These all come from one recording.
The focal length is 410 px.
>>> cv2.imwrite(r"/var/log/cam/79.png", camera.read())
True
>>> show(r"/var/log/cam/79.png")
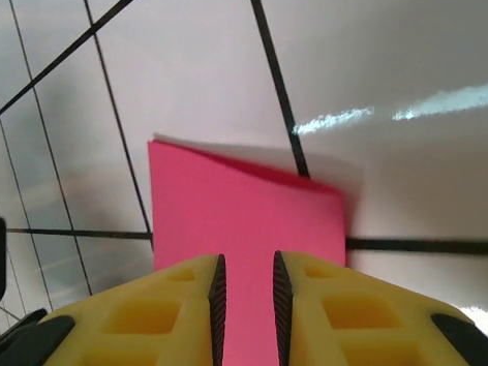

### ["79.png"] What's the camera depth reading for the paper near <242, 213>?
5.5 inches

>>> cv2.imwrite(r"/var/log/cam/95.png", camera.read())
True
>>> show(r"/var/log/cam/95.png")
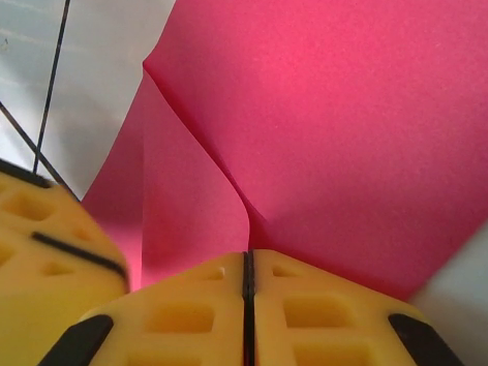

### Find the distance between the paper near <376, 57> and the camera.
3.1 inches

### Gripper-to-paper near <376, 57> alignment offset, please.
0.9 inches to the right, 1.9 inches up

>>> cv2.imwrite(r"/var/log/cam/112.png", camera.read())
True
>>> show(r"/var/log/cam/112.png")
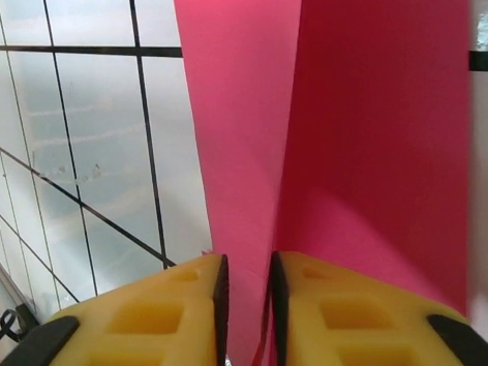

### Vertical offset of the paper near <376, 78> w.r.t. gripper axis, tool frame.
1.6 inches up

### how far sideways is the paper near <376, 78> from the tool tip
1.2 inches to the right

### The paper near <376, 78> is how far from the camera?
3.7 inches

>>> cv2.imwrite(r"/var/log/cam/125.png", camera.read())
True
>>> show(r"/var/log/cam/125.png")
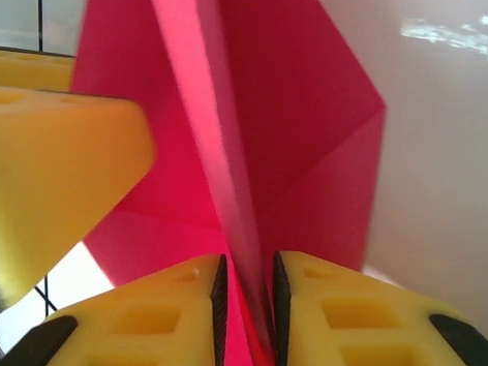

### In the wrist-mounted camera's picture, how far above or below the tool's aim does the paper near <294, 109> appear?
1.2 inches up

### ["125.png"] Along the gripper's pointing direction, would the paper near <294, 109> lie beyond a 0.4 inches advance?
yep

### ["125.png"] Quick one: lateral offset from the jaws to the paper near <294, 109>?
0.4 inches to the right

